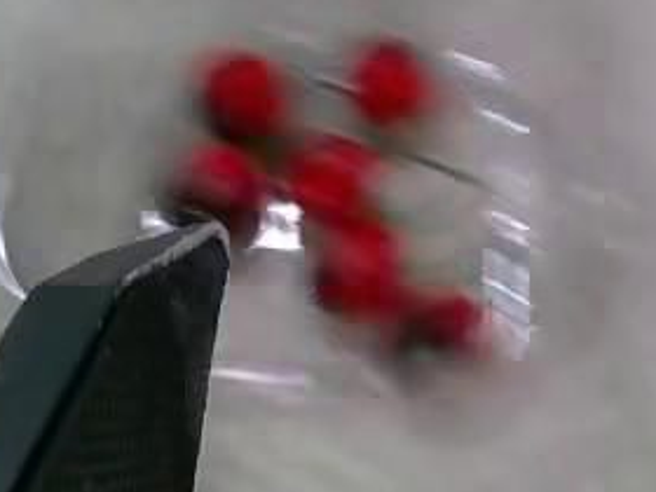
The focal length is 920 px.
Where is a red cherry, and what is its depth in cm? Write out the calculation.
Position in the image: (390, 78)
Edge pixels: (370, 48), (407, 121)
Span in pixels = √((407 - 370)² + (121 - 48)²) = 82 px
Actual span ≈ 2.8 cm
Depth = focal length × actual span / span in pixels = 920 × 2.8 / 82 = 31.4 cm
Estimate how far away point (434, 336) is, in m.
0.27
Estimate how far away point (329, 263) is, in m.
0.28
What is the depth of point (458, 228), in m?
0.29
